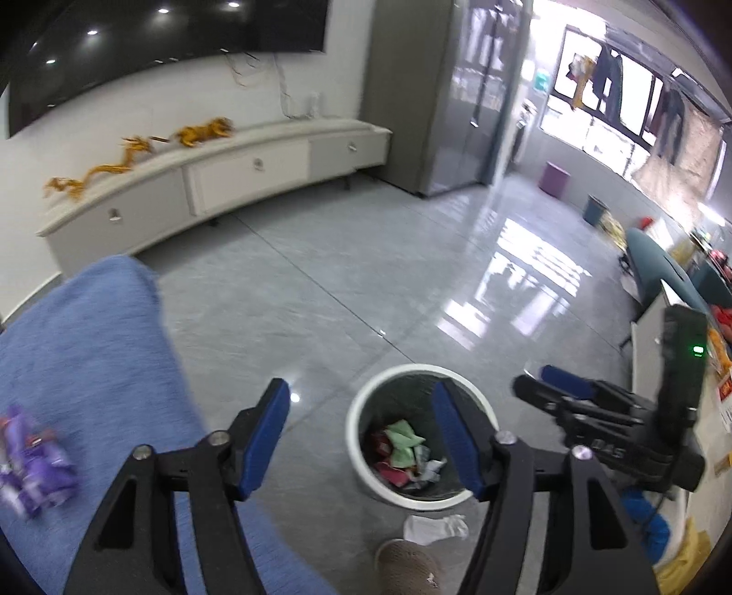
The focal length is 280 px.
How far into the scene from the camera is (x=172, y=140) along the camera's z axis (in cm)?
83.5

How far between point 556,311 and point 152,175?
1747mm

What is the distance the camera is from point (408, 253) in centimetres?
118.2

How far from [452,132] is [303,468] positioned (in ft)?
5.74

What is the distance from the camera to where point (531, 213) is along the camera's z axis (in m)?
1.90

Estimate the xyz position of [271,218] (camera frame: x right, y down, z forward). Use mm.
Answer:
(-434, -435, 1247)

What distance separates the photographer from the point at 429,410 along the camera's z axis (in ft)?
1.74

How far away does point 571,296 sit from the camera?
1.19 meters

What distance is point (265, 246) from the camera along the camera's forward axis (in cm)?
109.0

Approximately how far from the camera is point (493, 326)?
94.4cm

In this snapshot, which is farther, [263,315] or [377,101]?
[377,101]

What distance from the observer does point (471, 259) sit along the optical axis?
1235 mm

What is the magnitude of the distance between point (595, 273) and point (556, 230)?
500 mm

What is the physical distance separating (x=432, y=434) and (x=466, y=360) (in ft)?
1.18

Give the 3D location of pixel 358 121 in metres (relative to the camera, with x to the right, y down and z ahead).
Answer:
(-0.019, -1.119, 1.409)

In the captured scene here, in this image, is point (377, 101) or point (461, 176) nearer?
point (377, 101)
